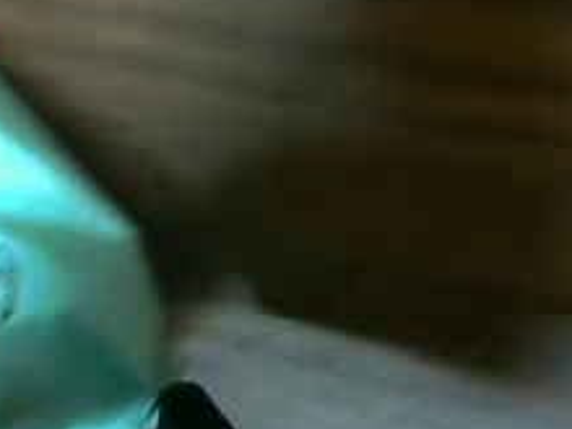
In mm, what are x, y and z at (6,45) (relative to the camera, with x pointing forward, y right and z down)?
(111, -38, -23)

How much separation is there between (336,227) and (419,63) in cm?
2.3

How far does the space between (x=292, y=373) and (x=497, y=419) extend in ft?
0.08

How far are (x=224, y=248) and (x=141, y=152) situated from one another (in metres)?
0.02

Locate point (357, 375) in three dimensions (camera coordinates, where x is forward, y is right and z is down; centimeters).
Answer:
(11.5, 0.8, 2.0)

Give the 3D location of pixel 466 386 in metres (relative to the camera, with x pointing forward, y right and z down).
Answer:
(0.112, 0.021, 0.020)

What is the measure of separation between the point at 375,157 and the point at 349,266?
14 millimetres

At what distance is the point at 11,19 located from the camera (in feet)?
0.36

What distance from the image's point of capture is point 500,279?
107mm

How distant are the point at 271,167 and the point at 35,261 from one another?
0.03m

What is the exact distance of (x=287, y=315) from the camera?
0.12m

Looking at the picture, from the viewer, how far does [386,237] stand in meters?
0.11

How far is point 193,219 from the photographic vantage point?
11.3cm

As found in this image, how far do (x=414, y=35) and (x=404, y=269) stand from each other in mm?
28

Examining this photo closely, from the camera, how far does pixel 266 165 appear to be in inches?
4.28

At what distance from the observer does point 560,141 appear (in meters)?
0.10

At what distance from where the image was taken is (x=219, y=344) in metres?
0.12

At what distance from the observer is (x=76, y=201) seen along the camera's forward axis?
101mm
